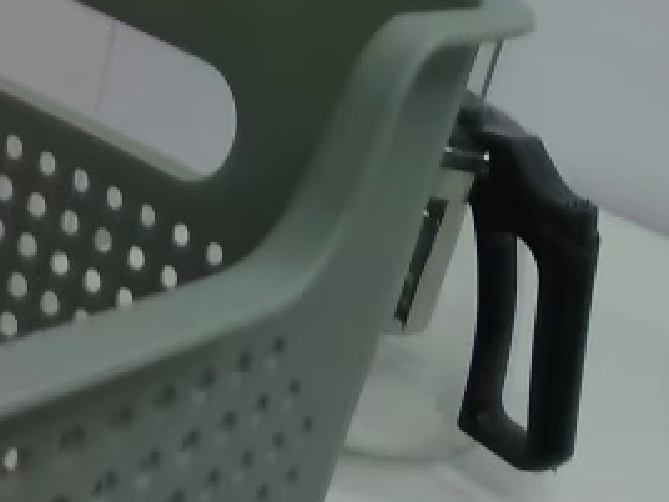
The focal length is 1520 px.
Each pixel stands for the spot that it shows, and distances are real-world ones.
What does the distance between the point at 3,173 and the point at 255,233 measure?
6.9 cm

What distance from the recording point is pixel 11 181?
1.159 ft

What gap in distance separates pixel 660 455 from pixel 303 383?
1.187ft

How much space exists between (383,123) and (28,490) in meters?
0.071

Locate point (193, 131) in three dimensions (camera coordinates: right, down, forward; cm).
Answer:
(-6.2, -5.3, 67.7)

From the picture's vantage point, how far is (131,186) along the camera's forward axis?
337mm

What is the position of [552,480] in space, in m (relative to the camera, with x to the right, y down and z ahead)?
(0.077, 0.082, 0.536)

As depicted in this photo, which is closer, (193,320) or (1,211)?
(193,320)

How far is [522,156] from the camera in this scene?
1.580 feet

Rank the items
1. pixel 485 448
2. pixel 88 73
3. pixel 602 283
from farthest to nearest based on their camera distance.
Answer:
pixel 602 283 → pixel 88 73 → pixel 485 448

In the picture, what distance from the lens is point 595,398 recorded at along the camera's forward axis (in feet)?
2.030

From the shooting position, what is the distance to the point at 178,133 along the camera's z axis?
66.8cm

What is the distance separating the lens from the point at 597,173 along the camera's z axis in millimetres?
900

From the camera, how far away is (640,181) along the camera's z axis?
889 mm

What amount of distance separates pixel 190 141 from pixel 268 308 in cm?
47.8

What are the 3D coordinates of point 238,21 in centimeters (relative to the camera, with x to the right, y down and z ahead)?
(-2.0, -4.8, 31.6)

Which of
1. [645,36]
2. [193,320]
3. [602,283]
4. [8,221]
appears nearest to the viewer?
[193,320]

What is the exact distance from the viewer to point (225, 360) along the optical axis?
220mm

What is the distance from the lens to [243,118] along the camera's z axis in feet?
1.047

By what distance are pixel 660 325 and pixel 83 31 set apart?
0.307 metres

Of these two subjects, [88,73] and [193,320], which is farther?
[88,73]

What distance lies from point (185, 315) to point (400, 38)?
0.055 m
